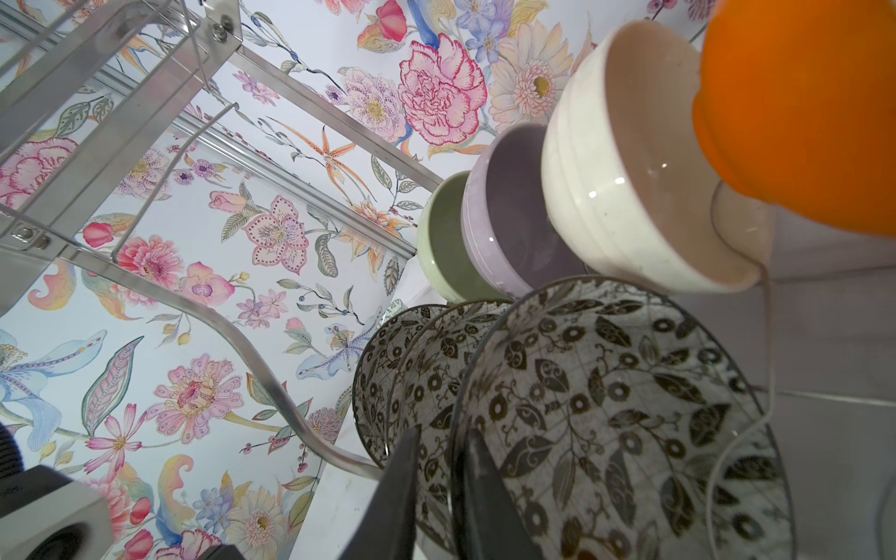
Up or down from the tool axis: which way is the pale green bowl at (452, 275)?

down

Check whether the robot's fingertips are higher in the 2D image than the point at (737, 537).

yes

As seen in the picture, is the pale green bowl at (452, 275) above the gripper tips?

yes

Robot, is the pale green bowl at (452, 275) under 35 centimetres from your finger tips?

yes

